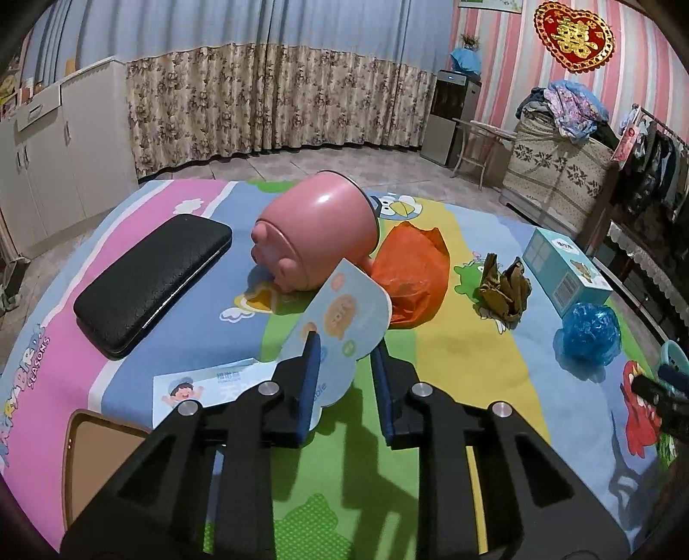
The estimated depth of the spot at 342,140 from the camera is 90.6 inches.
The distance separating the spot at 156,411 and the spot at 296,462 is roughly 3.2 inches.
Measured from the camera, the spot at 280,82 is 64.6 inches away.
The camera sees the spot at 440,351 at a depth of 6.5 inches.
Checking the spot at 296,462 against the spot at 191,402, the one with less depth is the spot at 191,402.
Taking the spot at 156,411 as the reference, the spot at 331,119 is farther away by 79.2 inches.
